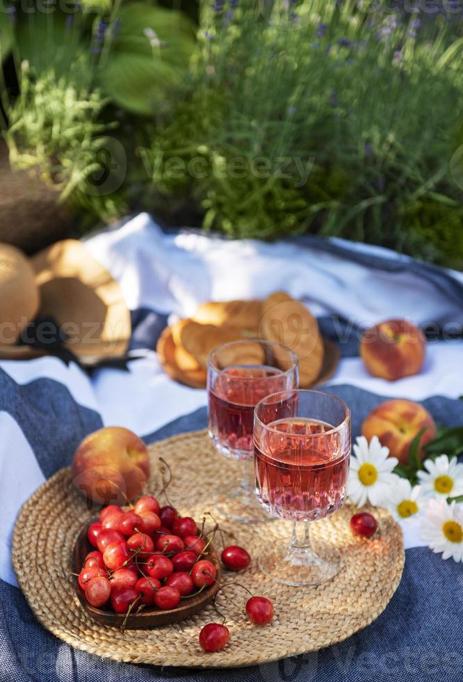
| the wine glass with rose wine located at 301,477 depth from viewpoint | 85.3 cm |
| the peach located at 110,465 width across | 7.0 cm |
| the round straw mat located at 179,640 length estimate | 30.8 cm |
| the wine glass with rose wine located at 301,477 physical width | 7.2 cm |
